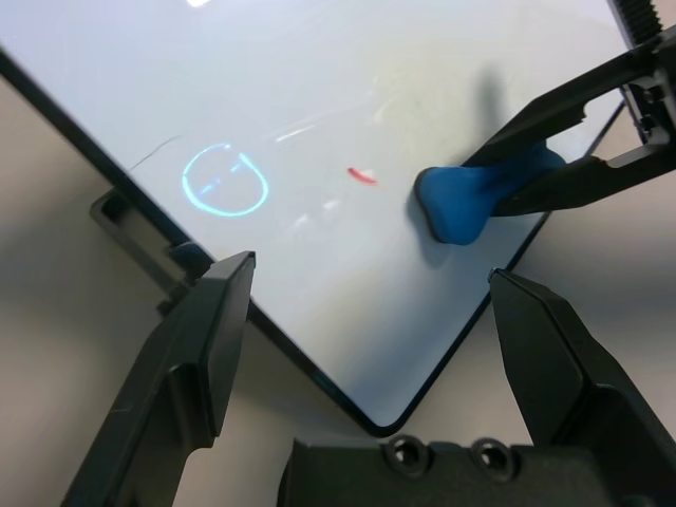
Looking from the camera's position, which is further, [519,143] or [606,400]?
[519,143]

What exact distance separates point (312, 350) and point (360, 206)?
0.062 m

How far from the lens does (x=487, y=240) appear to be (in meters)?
0.217

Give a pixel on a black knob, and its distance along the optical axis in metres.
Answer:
[187,257], 0.131 metres

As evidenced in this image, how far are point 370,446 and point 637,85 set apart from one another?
16.4 cm

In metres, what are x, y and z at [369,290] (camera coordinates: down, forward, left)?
(0.015, 0.178, -0.013)

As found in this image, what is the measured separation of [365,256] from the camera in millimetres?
177

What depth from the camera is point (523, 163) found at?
0.182 m

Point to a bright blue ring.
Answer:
(225, 180)

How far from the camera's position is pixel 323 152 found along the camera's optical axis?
6.46 inches

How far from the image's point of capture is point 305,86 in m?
0.158

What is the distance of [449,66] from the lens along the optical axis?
0.201 meters

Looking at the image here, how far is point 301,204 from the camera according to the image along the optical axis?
15.9 centimetres

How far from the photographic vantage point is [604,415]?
78 millimetres

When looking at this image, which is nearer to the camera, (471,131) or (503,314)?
(503,314)

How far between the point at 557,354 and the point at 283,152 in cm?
11.1

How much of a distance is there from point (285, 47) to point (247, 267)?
0.296ft

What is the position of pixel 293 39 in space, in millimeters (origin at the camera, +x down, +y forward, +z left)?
(-81, 155, 17)

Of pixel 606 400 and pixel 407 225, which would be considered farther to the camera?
pixel 407 225
